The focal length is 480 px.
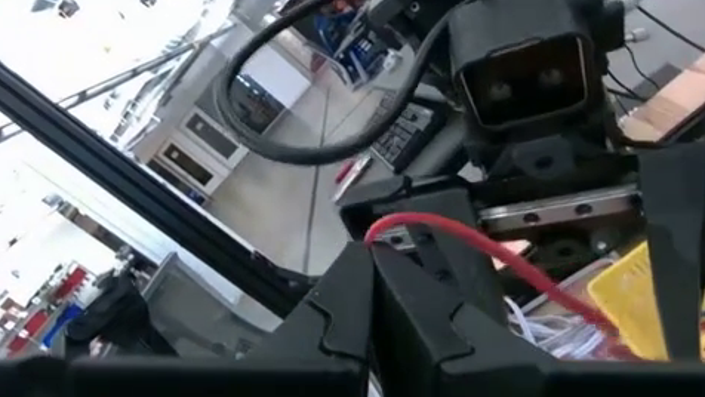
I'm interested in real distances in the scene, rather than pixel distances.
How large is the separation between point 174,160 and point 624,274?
4.95 metres

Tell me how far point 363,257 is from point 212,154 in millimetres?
5139

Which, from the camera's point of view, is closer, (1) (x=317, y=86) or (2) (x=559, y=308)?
(2) (x=559, y=308)

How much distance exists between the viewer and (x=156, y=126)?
4.75 metres

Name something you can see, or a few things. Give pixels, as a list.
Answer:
- rubber band (502,255)

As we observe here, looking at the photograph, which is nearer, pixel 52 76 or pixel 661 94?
pixel 661 94

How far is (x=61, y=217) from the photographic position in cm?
455.8

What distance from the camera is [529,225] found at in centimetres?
21.0

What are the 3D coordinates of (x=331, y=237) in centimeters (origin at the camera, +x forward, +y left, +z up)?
(356.8, 16.6, -28.6)

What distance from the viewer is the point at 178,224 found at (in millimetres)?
541

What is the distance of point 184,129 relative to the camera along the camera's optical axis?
487.9 centimetres

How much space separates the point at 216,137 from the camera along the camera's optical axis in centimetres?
498.0

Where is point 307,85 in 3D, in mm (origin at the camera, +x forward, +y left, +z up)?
(4901, 473, 1170)

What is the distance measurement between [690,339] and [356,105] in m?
4.62

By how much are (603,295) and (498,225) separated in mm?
325

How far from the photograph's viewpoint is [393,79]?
50.07 inches

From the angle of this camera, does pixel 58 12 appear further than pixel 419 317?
Yes

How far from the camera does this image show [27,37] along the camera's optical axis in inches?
127.76
